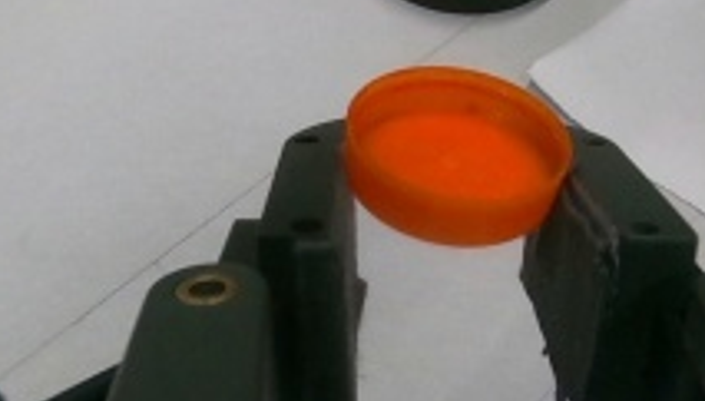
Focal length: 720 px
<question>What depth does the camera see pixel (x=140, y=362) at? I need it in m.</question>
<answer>0.07 metres</answer>
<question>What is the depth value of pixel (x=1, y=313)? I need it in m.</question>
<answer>0.17 metres</answer>
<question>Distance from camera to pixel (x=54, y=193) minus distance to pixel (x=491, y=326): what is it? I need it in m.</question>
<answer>0.03 metres</answer>
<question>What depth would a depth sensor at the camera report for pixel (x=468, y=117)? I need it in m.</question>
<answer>0.11 metres</answer>
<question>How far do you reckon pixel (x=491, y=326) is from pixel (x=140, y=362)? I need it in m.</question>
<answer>0.12 metres</answer>
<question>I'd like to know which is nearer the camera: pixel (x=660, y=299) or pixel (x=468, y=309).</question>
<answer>pixel (x=660, y=299)</answer>
